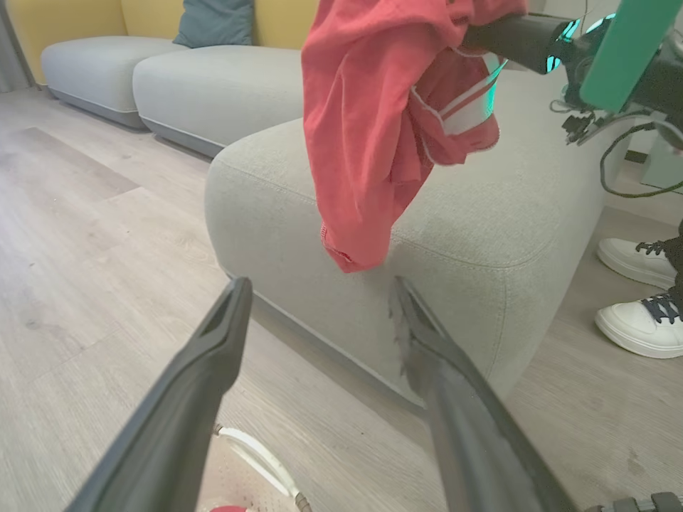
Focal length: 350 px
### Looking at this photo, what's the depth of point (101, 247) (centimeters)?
92.1 cm

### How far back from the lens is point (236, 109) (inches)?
43.2 in

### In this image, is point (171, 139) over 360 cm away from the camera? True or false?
false

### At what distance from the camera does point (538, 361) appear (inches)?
26.4 in

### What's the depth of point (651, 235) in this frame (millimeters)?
1053 mm

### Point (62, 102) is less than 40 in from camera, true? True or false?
false

